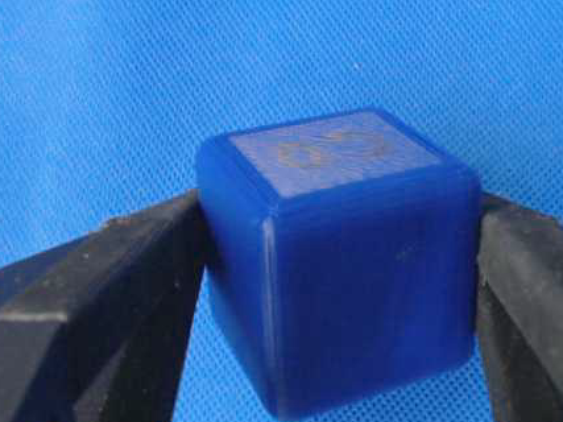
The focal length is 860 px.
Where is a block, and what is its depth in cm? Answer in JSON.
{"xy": [343, 219], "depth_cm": 12.2}
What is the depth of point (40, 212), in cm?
19.5
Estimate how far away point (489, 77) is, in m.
0.200
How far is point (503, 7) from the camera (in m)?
0.203
